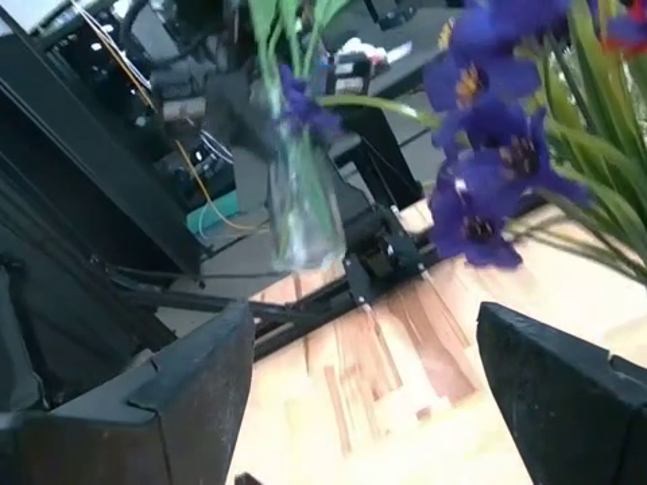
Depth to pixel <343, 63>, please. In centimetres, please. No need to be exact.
40cm

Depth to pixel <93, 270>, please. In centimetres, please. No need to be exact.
61cm

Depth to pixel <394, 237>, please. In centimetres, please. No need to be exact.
70cm

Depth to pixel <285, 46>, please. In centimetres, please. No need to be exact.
35cm

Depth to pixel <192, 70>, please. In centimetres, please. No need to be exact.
33cm

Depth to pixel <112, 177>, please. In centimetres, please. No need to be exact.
269cm

